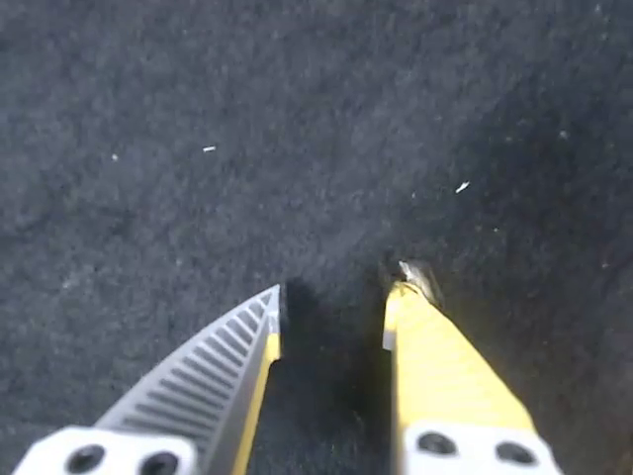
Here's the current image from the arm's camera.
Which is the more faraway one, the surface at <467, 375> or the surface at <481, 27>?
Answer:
surface at <481, 27>
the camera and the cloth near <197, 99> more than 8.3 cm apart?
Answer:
Yes.
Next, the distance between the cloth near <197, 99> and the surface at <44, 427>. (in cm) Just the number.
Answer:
10.2
